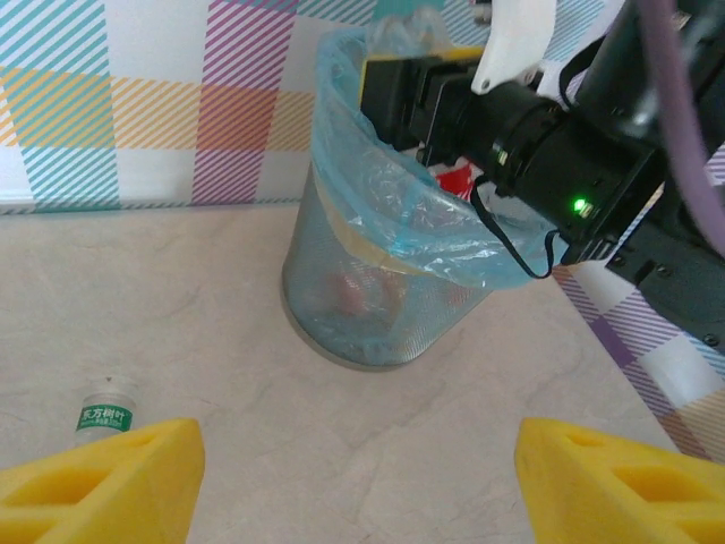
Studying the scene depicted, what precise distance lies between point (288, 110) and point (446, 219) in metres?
0.331

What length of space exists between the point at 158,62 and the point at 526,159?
1.247 feet

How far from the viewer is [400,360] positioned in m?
0.503

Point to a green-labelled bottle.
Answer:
(105, 417)

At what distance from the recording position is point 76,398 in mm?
401

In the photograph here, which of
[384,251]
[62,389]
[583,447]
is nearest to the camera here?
[583,447]

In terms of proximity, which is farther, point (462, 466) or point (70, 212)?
point (70, 212)

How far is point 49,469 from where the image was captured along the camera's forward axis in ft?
0.226

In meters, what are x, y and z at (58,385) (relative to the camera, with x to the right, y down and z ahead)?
(-0.272, 0.103, 0.402)

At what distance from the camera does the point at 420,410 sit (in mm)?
515

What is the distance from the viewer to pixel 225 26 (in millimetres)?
438

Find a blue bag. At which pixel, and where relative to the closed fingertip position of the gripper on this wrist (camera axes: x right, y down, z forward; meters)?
(374, 193), offset (0.012, -0.091, 0.220)

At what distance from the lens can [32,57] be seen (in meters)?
0.394

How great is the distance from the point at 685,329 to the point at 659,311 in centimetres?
1.4

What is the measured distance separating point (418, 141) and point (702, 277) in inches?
7.22

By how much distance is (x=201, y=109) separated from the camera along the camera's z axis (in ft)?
1.639

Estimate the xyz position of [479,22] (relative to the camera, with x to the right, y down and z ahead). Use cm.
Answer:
(7.2, -14.6, 25.6)

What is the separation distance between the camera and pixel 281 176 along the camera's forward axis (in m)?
0.627

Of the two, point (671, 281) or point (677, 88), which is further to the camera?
point (671, 281)
